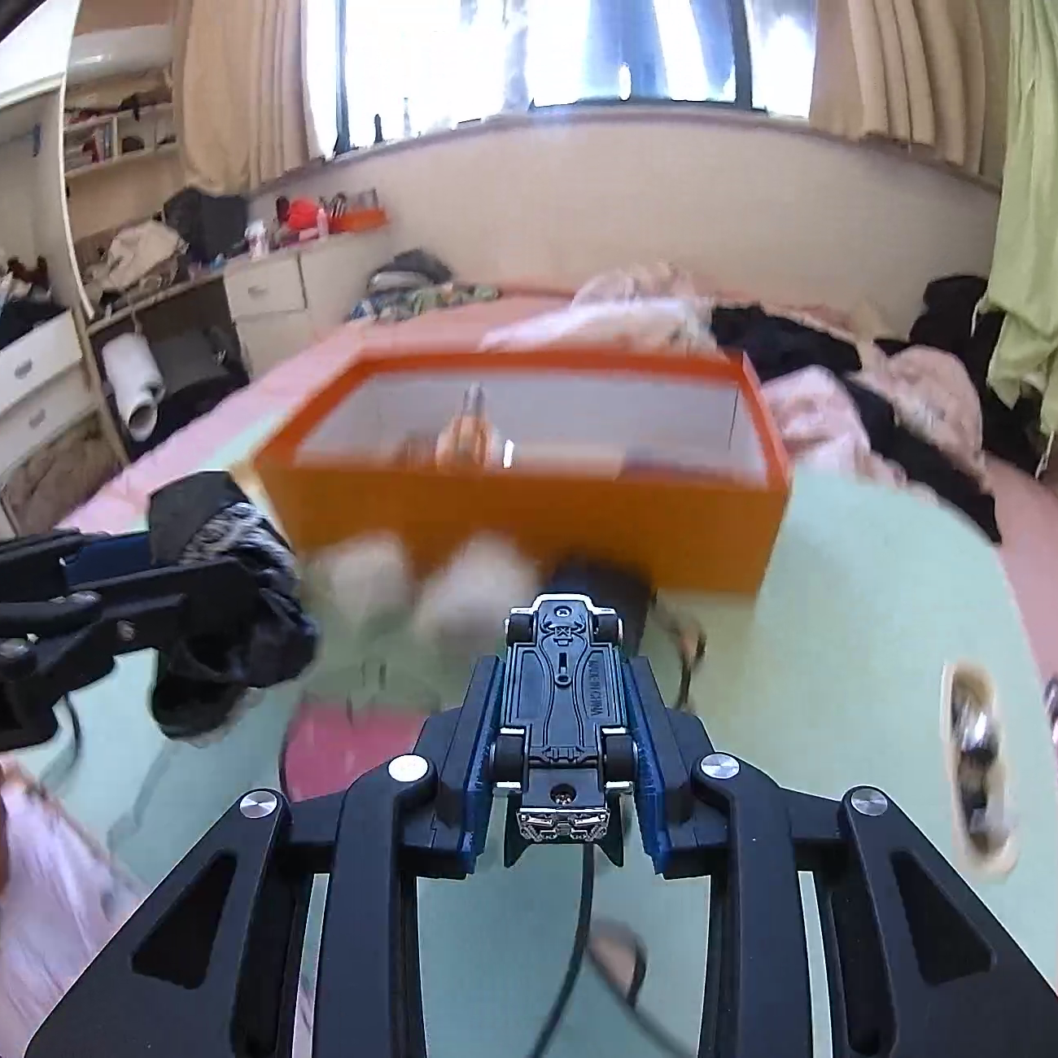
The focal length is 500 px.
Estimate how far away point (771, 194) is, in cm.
95.9
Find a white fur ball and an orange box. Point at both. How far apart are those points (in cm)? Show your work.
White fur ball: at (463, 604), depth ≈ 17.7 cm
Orange box: at (693, 516), depth ≈ 18.9 cm
Offset in the image plane ≈ 9.3 cm
Depth offset = 18.9 - 17.7 = 1.2 cm
Straight-line distance = √(offset in the image plane² + depth offset²) = √(9.3² + 1.2²) = 9.4 cm
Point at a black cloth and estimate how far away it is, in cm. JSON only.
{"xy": [233, 526], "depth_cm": 14.7}
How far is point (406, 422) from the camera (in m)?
0.318
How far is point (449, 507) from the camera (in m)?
0.204
